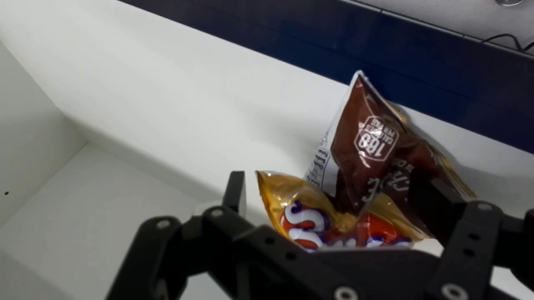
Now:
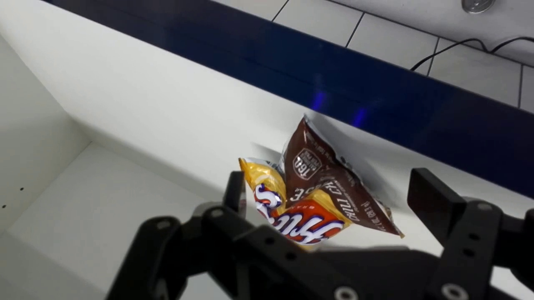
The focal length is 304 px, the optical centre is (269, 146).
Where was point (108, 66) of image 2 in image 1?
[98, 45]
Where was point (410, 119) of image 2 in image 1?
[489, 102]
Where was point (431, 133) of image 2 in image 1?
[520, 120]
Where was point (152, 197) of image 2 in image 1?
[151, 204]
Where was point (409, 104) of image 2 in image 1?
[484, 82]
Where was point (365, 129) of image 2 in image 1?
[430, 113]
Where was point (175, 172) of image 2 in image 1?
[178, 176]
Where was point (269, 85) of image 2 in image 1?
[297, 57]
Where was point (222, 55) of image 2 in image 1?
[236, 22]
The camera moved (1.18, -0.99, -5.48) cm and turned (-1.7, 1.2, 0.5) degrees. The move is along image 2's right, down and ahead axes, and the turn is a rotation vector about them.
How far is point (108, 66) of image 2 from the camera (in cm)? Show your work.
Same point in image 1: (98, 45)
Lens distortion: small
With the camera's turn undone = (98, 45) rotated by (1.7, -1.2, -0.5) degrees = (87, 35)
Parallax in y = 35 - 66 = -31 px
Pixels from centre = 35 - 146 = -111 px
Depth = (focal length * move down - pixels from centre * move ahead) / parallax = (304 * (-0.99) - (-111) * (-5.48)) / (-31) = (-300.96 - 608.28) / (-31) = -909.24 / (-31) = 29.3 cm
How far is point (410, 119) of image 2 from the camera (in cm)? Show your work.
Same point in image 1: (489, 102)
Lens distortion: small
With the camera's turn undone = (489, 102) rotated by (1.7, -1.2, -0.5) degrees = (480, 92)
Parallax in x = 480 - 410 = 70 px
Pixels from centre = 480 - 269 = 211 px
Depth = (focal length * move right - pixels from centre * move ahead) / parallax = (304 * 1.18 - 211 * (-5.48)) / 70 = (358.72 - (-1156.28)) / 70 = 1515 / 70 = 21.6 cm
